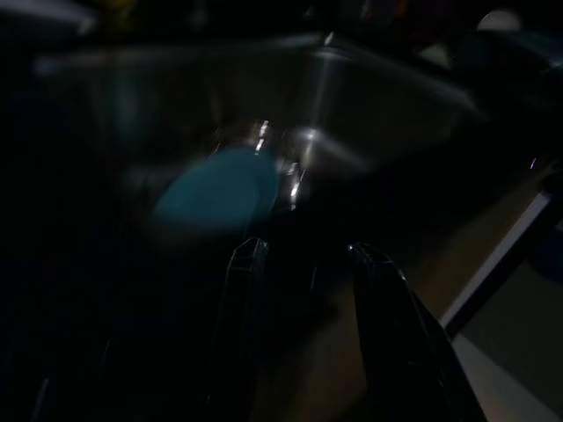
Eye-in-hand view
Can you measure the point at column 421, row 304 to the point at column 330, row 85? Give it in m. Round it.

About 0.51 m

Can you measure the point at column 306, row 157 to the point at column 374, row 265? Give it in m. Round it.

About 0.51 m

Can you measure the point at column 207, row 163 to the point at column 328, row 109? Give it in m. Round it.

About 0.21 m

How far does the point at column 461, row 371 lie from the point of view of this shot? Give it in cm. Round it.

About 7 cm

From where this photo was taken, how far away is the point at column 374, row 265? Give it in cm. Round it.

About 9 cm

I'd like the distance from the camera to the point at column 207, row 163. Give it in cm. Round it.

About 53 cm

